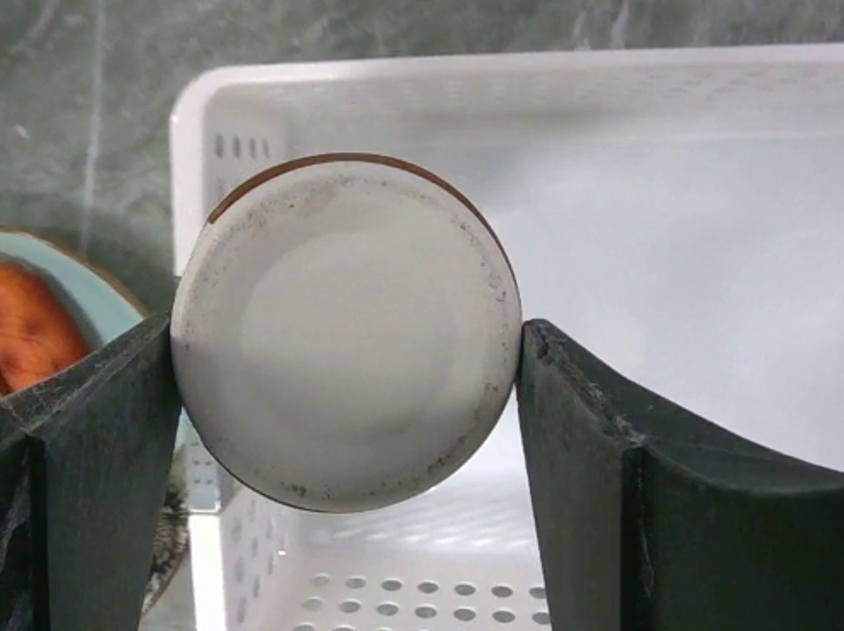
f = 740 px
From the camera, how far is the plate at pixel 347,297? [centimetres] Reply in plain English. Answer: As far as I can tell, the plate at pixel 347,297 is 13.0 centimetres from the camera.
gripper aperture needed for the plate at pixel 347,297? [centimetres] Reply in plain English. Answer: The real width of the plate at pixel 347,297 is roughly 6.2 centimetres.
